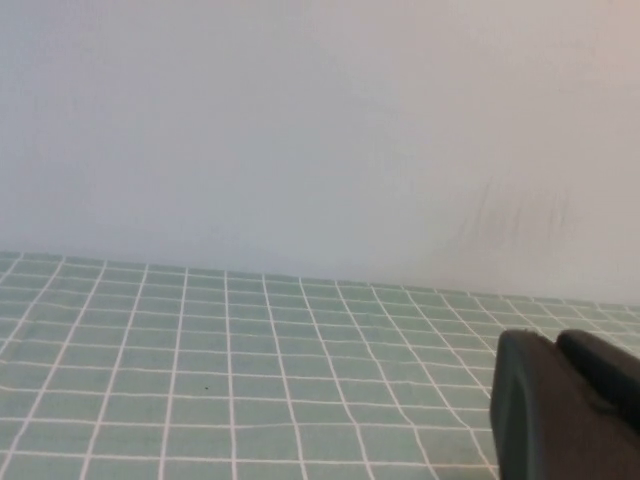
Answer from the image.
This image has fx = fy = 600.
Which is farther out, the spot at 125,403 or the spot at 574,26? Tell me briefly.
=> The spot at 574,26 is the more distant one.
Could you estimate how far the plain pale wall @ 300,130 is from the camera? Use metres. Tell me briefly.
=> The depth is 0.731 metres.
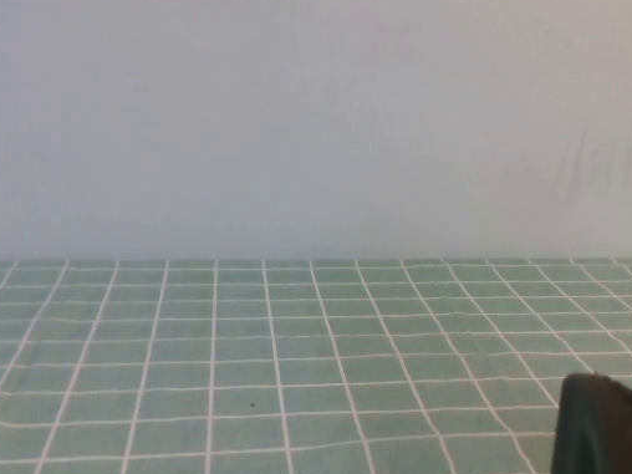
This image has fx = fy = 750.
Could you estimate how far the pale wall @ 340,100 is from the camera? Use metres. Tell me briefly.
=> The depth is 0.734 metres.
